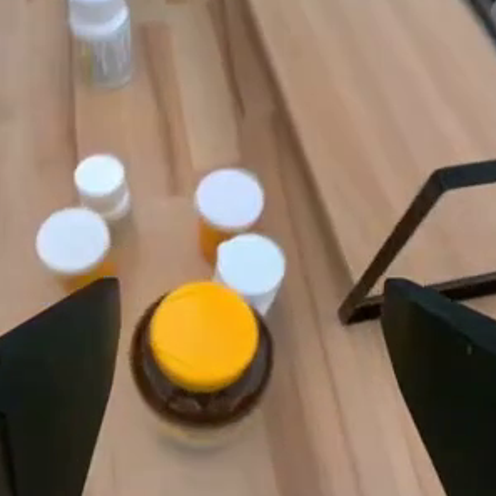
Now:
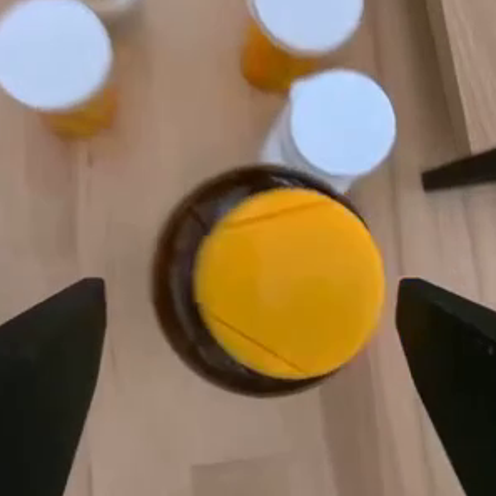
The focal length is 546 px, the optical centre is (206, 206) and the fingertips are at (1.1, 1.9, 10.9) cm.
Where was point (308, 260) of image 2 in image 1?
[212, 315]
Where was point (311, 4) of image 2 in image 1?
[231, 200]
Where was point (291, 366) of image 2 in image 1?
[206, 375]
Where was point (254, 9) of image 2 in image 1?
[198, 207]
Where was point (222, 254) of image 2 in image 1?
[164, 315]
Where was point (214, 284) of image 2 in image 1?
[160, 332]
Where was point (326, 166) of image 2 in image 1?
[241, 289]
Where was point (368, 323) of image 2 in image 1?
[250, 347]
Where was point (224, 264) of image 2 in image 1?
[165, 320]
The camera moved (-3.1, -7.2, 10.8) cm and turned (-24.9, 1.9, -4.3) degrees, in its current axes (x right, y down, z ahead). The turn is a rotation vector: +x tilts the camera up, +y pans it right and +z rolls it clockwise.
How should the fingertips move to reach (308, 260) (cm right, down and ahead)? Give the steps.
In image 1: (212, 315)
Lens distortion: small
Without the rotation = (212, 315) rotated by (24.9, -1.9, 4.3) degrees = (194, 73)
Shift in y = 73 − 260 = -187 px
Pixels from centre = 73 − 206 = -133 px
Depth = (focal length × move down − pixels from centre × move ahead) / shift = (546 × (-7.2) − (-133) × 10.8) / (-187) = (-3931.2 − (-1436.4)) / (-187) = -2494.8 / (-187) = 13.3 cm
Right of the camera = (x − centre x) × depth / focal length = (308 − 206) × 13.3 / 546 = 2.5 cm
Down from the camera = (y − centre y) × depth / focal length = (260 − 206) × 13.3 / 546 = 1.3 cm
From the fingertips = (right, down, depth) − fingertips = (2.5, 1.3, 13.3) − (1.1, 1.9, 10.9) = (1.4, -0.6, 2.4) cm
Is that point where the fingertips would close? no
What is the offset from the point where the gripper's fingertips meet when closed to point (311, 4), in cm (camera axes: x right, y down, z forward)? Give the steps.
In image 1: (231, 200)
Lens distortion: small
Without the rotation = (231, 200) rotated by (24.9, -1.9, 4.3) degrees = (224, -53)
Shift in x = 224 − 311 = -87 px
Pixels from centre = 224 − 206 = 18 px
Depth = (focal length × move right − pixels from centre × move ahead) / shift = (546 × (-3.1) − 18 × 10.8) / (-87) = (-1692.6 − 194.4) / (-87) = -1887 / (-87) = 21.7 cm
Right of the camera = (x − centre x) × depth / focal length = (311 − 206) × 21.7 / 546 = 4.2 cm
Down from the camera = (y − centre y) × depth / focal length = (4 − 206) × 21.7 / 546 = -8.0 cm
From the fingertips = (right, down, depth) − fingertips = (4.2, -8.0, 21.7) − (1.1, 1.9, 10.9) = (3.1, -9.9, 10.8) cm
Is that point where the fingertips would close? no
